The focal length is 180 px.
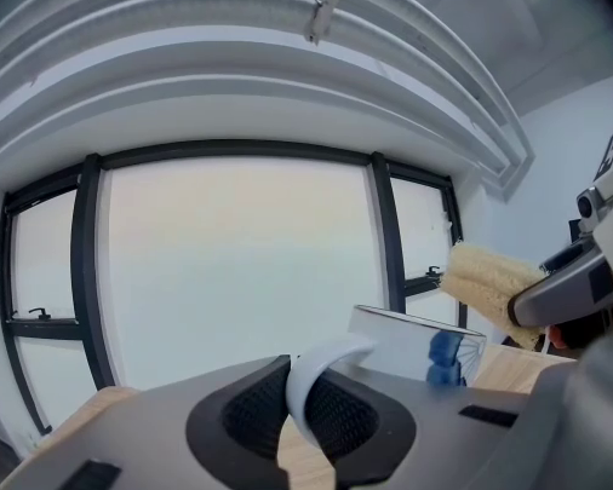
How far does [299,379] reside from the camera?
0.245 feet

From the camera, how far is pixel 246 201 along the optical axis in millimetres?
884

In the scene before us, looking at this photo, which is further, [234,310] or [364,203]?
[364,203]

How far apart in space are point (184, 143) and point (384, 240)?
4.007 ft

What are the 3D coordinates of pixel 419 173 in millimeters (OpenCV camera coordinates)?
(860, -558, 1279)

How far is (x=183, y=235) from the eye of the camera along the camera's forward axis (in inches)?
29.59

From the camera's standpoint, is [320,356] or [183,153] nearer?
[320,356]

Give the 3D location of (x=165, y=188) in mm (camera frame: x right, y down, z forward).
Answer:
(-684, -301, 755)

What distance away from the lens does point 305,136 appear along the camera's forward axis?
93.3 cm

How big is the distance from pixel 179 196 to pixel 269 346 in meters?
0.858

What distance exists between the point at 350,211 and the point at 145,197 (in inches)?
43.52

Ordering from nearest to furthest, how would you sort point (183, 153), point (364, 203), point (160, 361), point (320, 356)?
1. point (320, 356)
2. point (160, 361)
3. point (183, 153)
4. point (364, 203)

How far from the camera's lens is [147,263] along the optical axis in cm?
66.9

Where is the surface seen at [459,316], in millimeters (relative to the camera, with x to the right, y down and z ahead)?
(1275, 545, 1216)

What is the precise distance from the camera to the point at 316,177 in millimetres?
1051

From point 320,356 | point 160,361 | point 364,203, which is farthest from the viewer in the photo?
point 364,203

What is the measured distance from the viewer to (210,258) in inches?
30.56

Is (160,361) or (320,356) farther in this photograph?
(160,361)

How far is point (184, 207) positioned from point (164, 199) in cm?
12.0

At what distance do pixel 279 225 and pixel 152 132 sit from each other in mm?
770

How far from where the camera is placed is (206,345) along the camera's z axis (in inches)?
27.28

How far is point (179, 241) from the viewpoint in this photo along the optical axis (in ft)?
2.432

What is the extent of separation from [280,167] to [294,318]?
2.651ft
